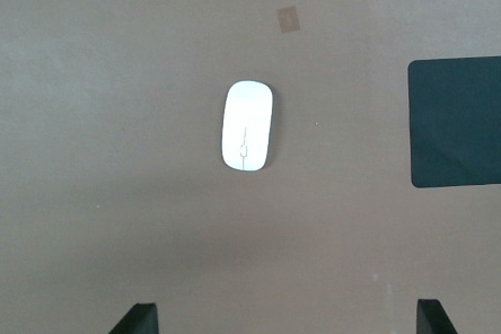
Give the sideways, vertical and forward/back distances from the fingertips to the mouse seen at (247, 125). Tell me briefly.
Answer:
Looks like 0.078m left, 0.050m up and 0.393m forward.
